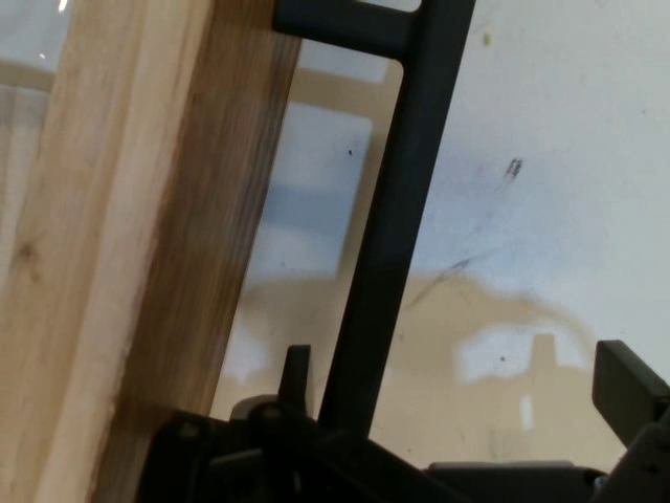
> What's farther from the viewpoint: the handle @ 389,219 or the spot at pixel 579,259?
the spot at pixel 579,259
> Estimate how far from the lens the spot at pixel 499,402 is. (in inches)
around 9.6 in
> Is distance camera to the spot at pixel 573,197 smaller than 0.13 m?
no
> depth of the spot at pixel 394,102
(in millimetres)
around 252 mm
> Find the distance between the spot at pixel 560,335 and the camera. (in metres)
around 0.243 m
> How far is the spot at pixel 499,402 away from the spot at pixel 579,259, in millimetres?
around 63 mm
